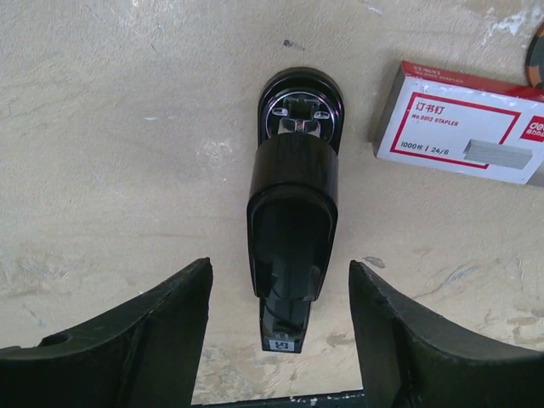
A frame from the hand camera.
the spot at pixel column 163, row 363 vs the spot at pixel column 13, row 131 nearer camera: The spot at pixel column 163, row 363
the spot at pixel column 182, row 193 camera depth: 0.190 m
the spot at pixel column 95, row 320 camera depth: 0.091 m
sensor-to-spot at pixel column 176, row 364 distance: 0.103 m
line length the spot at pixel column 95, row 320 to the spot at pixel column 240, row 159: 0.102 m
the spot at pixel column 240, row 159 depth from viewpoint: 0.175 m
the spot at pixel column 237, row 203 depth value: 0.191 m
